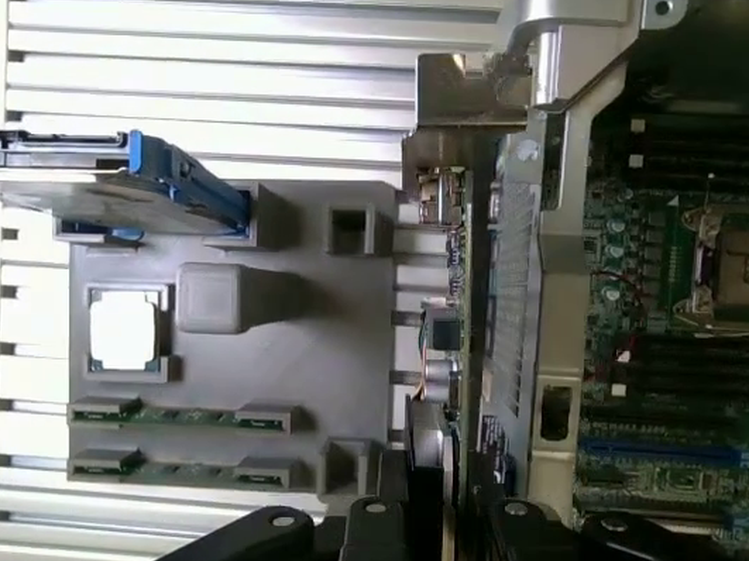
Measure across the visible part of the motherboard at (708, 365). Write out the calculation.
Actual size ~ 25.9 cm
Edges: (708, 119), (708, 537)
Size in pixels = 537 - 119 = 418 px
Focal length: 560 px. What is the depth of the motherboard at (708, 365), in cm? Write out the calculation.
Depth = focal length * actual size / size in pixels = 560 * 25.9 / 418 = 34.7 cm
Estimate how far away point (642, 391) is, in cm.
34.2
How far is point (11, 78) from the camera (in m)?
0.378
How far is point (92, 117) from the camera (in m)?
0.376
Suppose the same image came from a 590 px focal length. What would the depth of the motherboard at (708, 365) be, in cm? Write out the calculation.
Depth = focal length * actual size / size in pixels = 590 * 25.9 / 418 = 36.6 cm
